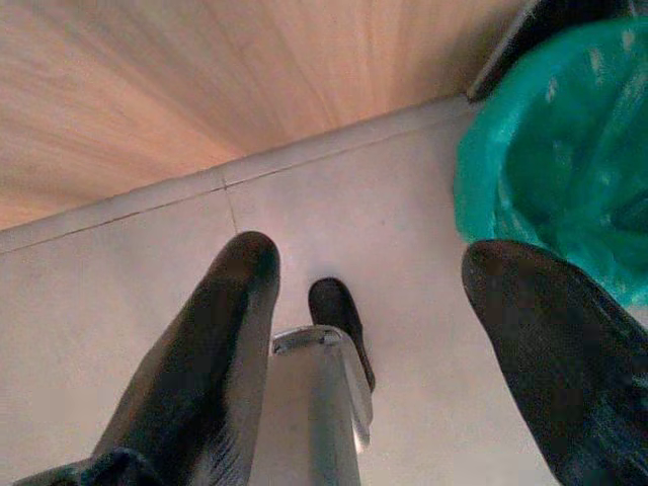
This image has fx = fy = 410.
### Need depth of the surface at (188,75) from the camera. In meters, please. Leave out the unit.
0.356

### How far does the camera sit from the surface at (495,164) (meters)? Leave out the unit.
0.379

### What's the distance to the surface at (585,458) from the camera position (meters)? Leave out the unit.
0.063

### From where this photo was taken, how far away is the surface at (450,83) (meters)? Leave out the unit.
0.558

